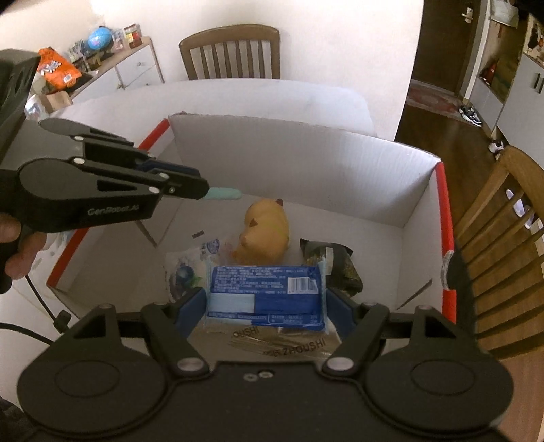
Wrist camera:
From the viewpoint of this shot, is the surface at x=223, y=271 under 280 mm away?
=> yep
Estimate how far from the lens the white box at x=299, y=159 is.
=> 245 mm
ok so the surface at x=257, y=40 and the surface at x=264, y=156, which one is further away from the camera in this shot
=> the surface at x=257, y=40
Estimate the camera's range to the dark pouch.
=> 202 mm
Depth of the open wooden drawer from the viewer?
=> not in view
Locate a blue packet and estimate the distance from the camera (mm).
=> x=267, y=292, 143 mm
